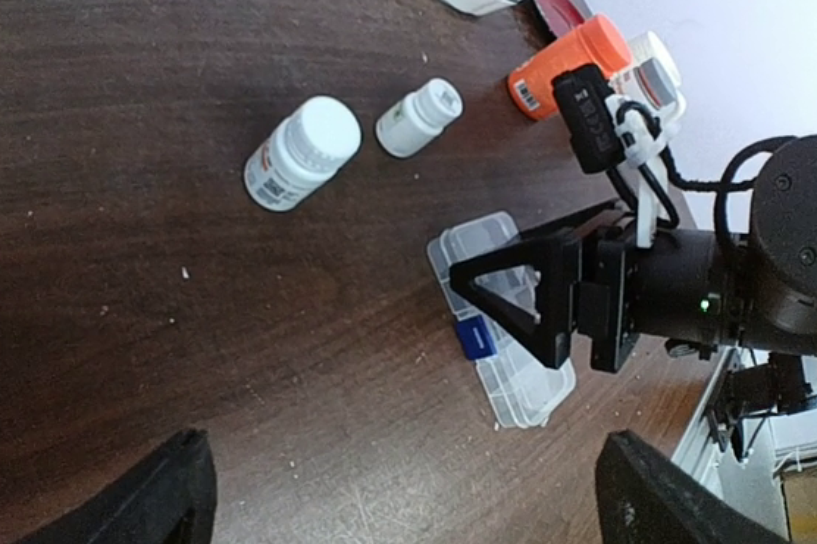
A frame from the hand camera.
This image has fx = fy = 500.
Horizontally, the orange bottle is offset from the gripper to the right.
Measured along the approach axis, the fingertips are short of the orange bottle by 32.8 cm.
